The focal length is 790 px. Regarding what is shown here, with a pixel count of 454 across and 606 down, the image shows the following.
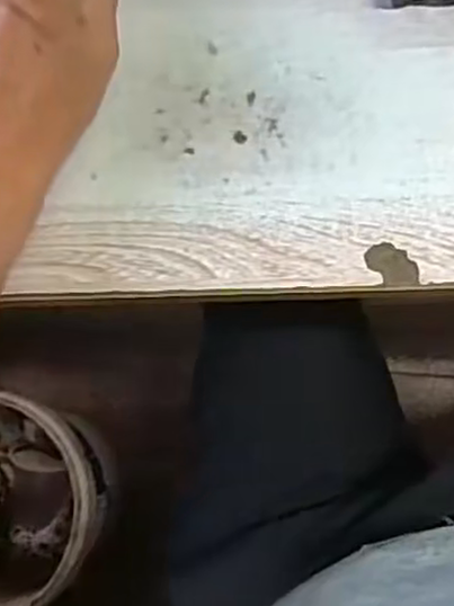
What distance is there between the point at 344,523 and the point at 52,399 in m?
0.70

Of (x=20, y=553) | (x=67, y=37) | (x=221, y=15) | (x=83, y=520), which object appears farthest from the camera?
(x=20, y=553)

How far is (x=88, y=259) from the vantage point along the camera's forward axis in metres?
0.39

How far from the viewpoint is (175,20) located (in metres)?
0.40

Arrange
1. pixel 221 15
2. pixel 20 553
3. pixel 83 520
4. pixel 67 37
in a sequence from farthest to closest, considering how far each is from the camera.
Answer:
1. pixel 20 553
2. pixel 83 520
3. pixel 221 15
4. pixel 67 37

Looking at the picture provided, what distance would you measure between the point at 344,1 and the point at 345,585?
298mm

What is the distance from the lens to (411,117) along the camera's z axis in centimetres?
37.8

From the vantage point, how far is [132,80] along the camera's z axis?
0.40 metres

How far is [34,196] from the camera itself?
1.215ft

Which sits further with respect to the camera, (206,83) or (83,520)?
(83,520)

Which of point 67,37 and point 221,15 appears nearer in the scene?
point 67,37

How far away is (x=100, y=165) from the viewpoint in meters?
0.39

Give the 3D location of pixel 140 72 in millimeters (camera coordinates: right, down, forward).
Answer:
(-42, -115, 398)

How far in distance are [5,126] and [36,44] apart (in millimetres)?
38

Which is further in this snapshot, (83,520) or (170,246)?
(83,520)

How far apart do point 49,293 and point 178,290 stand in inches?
2.41

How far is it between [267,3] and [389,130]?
0.09 metres

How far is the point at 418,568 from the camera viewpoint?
1.299 feet

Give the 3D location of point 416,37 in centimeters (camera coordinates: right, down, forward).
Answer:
(9.4, -13.1, 38.3)

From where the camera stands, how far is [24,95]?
0.35 metres

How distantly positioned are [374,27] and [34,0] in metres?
0.16

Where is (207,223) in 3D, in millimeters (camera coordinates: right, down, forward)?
(-9, -39, 385)

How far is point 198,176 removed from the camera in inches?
15.32
